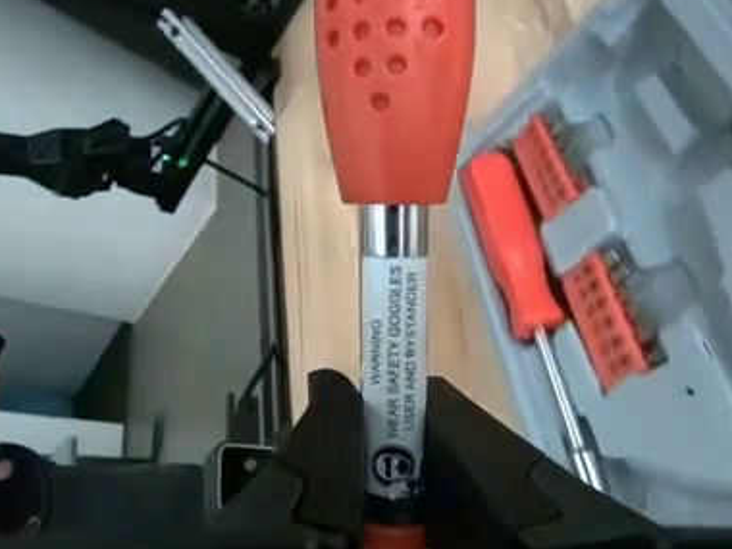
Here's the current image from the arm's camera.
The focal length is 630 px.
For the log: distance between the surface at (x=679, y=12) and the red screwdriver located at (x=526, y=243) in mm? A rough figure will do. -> 93 mm
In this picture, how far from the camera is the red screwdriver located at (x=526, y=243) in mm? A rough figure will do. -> 252 mm
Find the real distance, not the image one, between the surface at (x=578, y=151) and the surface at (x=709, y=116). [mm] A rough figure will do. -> 51 mm
